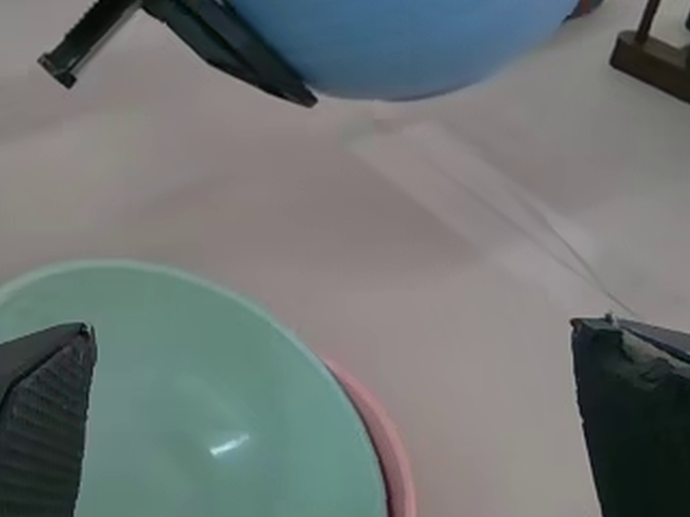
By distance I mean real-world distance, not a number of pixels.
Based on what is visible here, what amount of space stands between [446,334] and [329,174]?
123 millimetres

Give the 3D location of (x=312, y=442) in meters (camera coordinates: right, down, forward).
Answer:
(-0.011, 0.059, 0.276)

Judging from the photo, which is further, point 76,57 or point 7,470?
point 76,57

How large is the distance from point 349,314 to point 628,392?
0.291 metres

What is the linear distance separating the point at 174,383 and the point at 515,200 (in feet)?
0.810

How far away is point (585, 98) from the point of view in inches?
22.10

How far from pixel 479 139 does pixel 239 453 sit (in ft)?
0.929

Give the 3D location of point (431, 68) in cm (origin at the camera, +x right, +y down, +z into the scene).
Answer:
(2.6, -5.8, 26.5)

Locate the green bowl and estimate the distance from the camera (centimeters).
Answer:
(206, 498), 27.3 centimeters

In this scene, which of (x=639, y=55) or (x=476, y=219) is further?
(x=639, y=55)

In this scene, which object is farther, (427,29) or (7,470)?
(427,29)

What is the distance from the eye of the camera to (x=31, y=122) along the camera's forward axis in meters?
0.445

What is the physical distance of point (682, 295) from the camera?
16.63 inches

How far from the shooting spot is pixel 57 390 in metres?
0.084

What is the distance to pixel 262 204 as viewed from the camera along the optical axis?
427mm

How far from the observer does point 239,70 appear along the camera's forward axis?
0.927 feet

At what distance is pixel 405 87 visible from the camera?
277mm

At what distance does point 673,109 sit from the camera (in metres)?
0.568
